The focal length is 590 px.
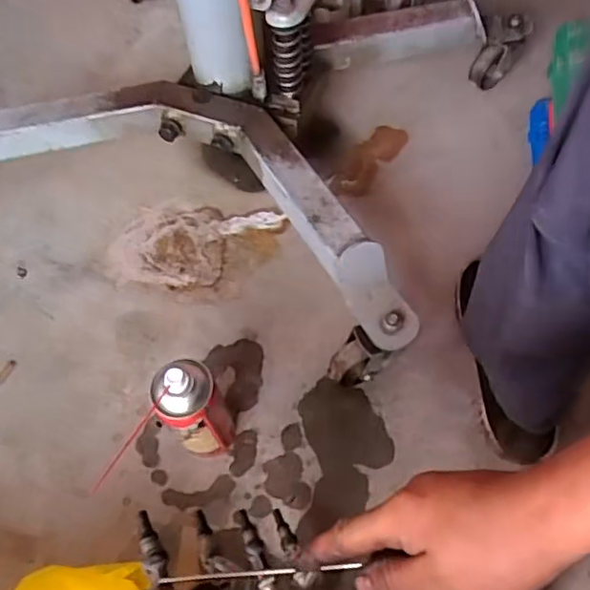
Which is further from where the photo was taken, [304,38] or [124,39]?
[124,39]

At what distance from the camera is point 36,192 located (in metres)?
0.912

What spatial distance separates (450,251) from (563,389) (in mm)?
314

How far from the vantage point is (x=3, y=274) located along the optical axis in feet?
2.746

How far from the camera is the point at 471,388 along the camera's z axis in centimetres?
72.5

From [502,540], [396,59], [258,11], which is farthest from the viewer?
[396,59]

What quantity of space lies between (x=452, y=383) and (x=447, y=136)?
41.7 cm

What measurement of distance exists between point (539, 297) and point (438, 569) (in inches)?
9.74

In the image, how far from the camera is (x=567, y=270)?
1.479ft

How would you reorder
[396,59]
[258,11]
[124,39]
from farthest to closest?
[124,39] > [396,59] > [258,11]

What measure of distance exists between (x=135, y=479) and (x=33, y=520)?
4.65 inches

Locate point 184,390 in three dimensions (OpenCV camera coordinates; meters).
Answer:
(-0.104, 0.091, 0.561)

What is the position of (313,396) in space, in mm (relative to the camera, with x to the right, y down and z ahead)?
(23, 124, 722)

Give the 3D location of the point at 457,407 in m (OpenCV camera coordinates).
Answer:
(0.195, 0.135, 0.713)

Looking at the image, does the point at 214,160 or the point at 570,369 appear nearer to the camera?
the point at 570,369

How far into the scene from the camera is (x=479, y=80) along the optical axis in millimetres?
950

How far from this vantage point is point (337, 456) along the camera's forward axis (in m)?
0.690

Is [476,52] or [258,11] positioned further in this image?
[476,52]

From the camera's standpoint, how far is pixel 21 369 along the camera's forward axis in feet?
2.505

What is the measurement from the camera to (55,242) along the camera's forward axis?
2.813 feet

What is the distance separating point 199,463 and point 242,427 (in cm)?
6.5

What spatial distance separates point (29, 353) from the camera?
774 mm

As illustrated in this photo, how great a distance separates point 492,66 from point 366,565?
827mm
